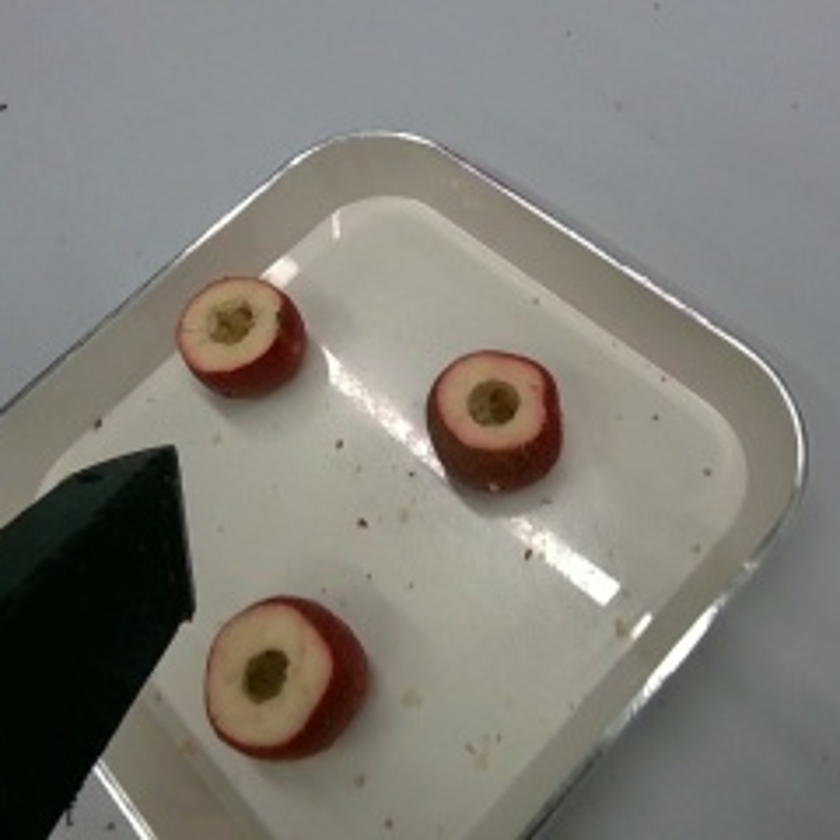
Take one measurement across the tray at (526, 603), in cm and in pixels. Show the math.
Actual size ≈ 15.1 cm
Edges: (118, 796), (590, 242)
Apparent size = sqrt((590 - 118)^2 + (796 - 242)^2) = 728 px
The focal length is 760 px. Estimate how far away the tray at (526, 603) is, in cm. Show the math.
Distance = focal length * actual size / apparent size = 760 * 15.1 / 728 = 15.8 cm
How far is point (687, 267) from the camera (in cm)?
19.2
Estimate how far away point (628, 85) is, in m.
0.22
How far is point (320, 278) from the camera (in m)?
0.20
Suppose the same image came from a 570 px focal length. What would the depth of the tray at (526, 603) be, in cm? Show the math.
Distance = focal length * actual size / apparent size = 570 * 15.1 / 728 = 11.8 cm
